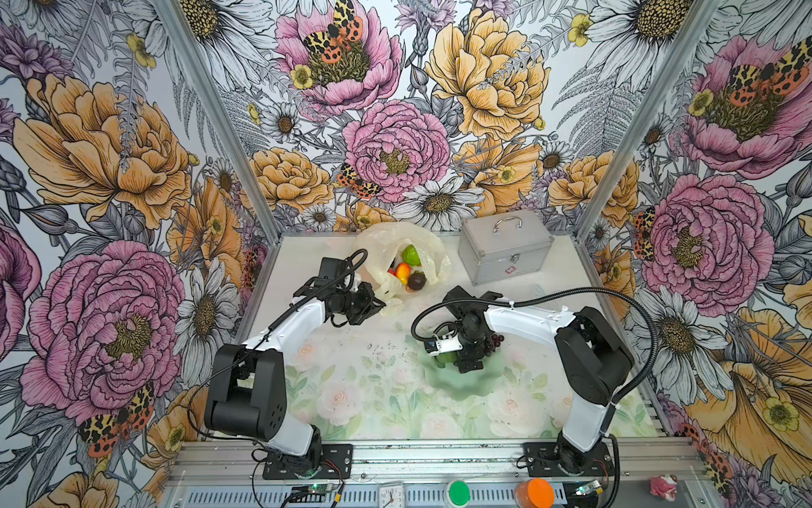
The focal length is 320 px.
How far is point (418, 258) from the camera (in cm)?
100.3
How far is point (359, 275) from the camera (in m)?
0.90
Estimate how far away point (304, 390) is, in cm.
86.8
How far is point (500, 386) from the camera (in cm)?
86.7
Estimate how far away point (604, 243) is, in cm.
115.5
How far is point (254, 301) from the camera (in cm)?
110.5
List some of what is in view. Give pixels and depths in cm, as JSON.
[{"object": "aluminium front rail", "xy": [390, 462], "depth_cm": 76.4}]
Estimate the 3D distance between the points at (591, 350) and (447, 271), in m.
0.57
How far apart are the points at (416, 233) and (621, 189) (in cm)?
68.8
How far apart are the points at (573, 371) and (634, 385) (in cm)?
9.2
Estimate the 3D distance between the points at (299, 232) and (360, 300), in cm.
64.2
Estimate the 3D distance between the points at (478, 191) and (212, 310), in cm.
91.8
